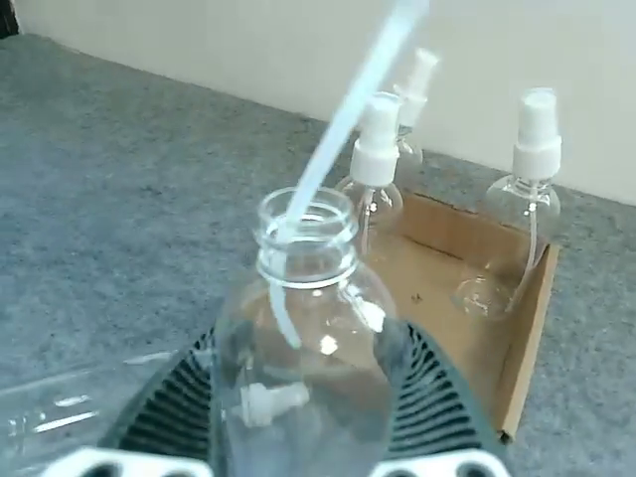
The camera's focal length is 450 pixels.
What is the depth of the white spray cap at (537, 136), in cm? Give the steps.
Real span ≈ 4.5 cm
Edge pixels: (535, 179), (541, 87)
Apparent span = √((541 - 535)² + (179 - 87)²) = 92 px
Depth = focal length × real span / apparent span = 450 × 4.5 / 92 = 22.0 cm
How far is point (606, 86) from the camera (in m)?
0.374
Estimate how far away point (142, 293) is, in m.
0.292
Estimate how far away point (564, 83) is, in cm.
38.6
